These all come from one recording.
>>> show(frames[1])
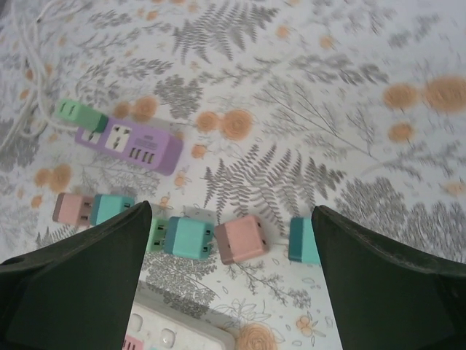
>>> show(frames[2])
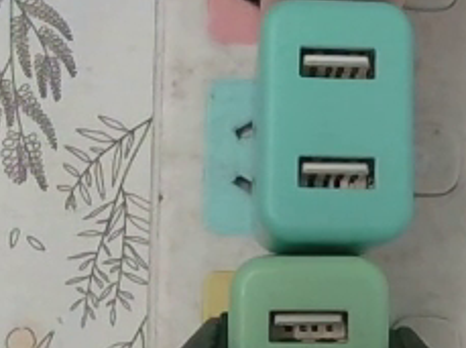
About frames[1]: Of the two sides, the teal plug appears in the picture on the left.
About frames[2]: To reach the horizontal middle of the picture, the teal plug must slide left.
